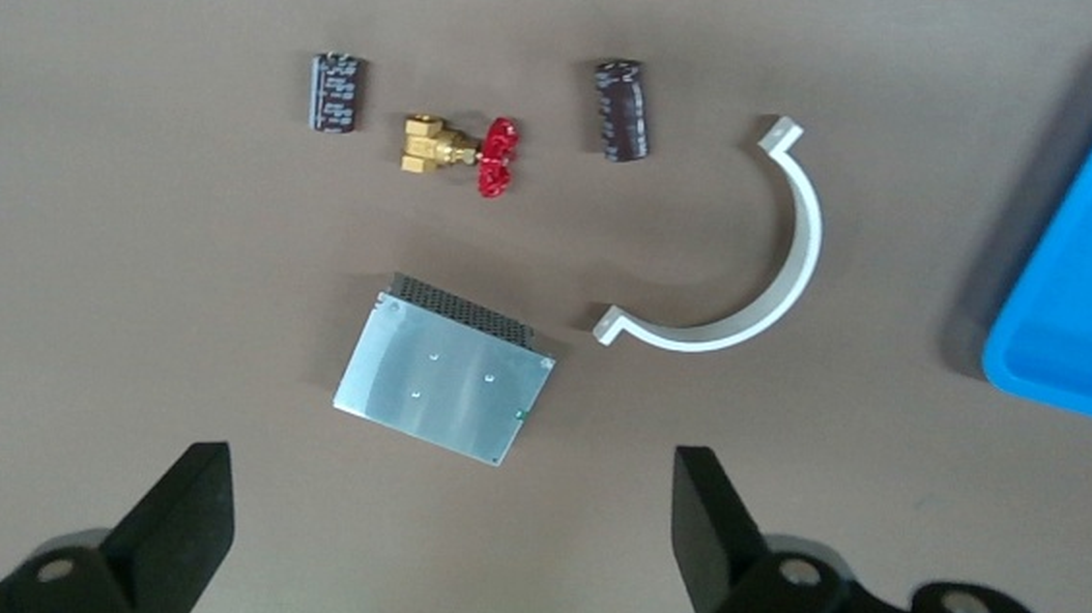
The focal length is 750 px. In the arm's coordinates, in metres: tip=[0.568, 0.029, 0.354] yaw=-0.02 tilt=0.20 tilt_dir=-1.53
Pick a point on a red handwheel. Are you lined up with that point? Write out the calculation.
Red handwheel: pixel (503, 136)
Where the gripper would land: (475, 156)
Error right in the image ≈ 0.018 m
Error up in the image ≈ 0.014 m
Image right, in the arm's axes = (cos(yaw), sin(yaw)) = (cos(-0.02), sin(-0.02)) = (1.000, -0.020)
Image up, in the arm's axes = (-sin(yaw), cos(yaw)) = (0.020, 1.000)
Move = error right × image right + error up × image up = 0.018 × (1.000, -0.020) + 0.014 × (0.020, 1.000) = (0.018, 0.014) m
Target = tip + move = (0.568, 0.029) + (0.018, 0.014) = (0.586, 0.043) m
Length of the move = √(0.018² + 0.014²) = 0.023 m
Lined up (within 0.02 m)? 0.023 ≥ 0.02, so no
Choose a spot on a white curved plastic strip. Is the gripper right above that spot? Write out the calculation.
White curved plastic strip: pixel (748, 321)
Where the gripper would land: (475, 156)
Error right in the image ≈ 0.191 m
Error up in the image ≈ -0.126 m
Image right, in the arm's axes = (cos(yaw), sin(yaw)) = (cos(-0.02), sin(-0.02)) = (1.000, -0.020)
Image up, in the arm's axes = (-sin(yaw), cos(yaw)) = (0.020, 1.000)
Move = error right × image right + error up × image up = 0.191 × (1.000, -0.020) + (-0.126) × (0.020, 1.000) = (0.188, -0.130) m
Target = tip + move = (0.568, 0.029) + (0.188, -0.130) = (0.756, -0.101) m
Length of the move = √(0.188² + (-0.130)²) = 0.229 m
Lined up (within 0.02 m)? 0.229 ≥ 0.02, so no
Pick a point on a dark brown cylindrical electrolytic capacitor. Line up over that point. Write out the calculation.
Dark brown cylindrical electrolytic capacitor: pixel (619, 78)
Where the gripper would land: (475, 156)
Error right in the image ≈ 0.091 m
Error up in the image ≈ 0.048 m
Image right, in the arm's axes = (cos(yaw), sin(yaw)) = (cos(-0.02), sin(-0.02)) = (1.000, -0.020)
Image up, in the arm's axes = (-sin(yaw), cos(yaw)) = (0.020, 1.000)
Move = error right × image right + error up × image up = 0.091 × (1.000, -0.020) + 0.048 × (0.020, 1.000) = (0.092, 0.046) m
Target = tip + move = (0.568, 0.029) + (0.092, 0.046) = (0.660, 0.075) m
Length of the move = √(0.092² + 0.046²) = 0.103 m
Lined up to begin with (within 0.02 m)? 0.103 ≥ 0.02, so no
